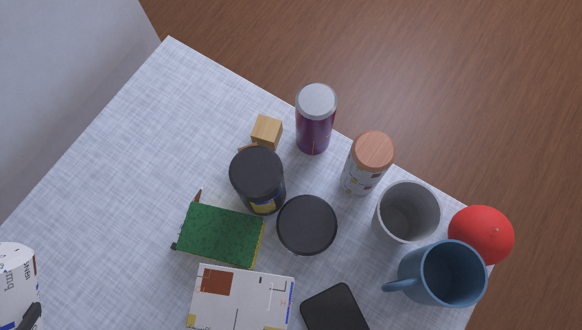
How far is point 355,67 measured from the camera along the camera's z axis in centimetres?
163.3

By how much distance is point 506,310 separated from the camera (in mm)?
1313

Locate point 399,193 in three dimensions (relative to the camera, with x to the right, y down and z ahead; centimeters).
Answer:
(14.4, 3.8, 49.8)

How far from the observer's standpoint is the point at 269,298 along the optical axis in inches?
14.41

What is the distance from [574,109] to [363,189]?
59.59 inches

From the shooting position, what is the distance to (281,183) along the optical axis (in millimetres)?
461

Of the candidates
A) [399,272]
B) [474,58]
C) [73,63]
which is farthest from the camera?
[474,58]

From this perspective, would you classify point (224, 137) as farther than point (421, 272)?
Yes

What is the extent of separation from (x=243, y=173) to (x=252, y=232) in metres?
0.100

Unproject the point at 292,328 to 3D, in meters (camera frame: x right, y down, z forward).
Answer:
(0.001, 0.219, 0.506)

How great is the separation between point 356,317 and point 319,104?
28.5cm

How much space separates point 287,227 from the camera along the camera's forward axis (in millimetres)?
515

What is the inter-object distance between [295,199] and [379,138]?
5.88 inches

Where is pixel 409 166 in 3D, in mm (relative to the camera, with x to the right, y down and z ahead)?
(468, 7, 1486)

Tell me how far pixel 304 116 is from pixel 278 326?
23.8cm

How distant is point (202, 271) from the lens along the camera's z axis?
375mm

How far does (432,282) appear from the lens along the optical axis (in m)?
0.518

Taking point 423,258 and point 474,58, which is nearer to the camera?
point 423,258

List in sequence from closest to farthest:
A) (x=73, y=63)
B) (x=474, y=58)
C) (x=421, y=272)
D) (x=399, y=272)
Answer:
(x=421, y=272), (x=399, y=272), (x=73, y=63), (x=474, y=58)

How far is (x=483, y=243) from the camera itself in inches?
18.44

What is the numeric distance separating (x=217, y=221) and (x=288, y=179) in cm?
12.6

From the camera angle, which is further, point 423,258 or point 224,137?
point 224,137

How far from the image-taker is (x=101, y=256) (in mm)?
541
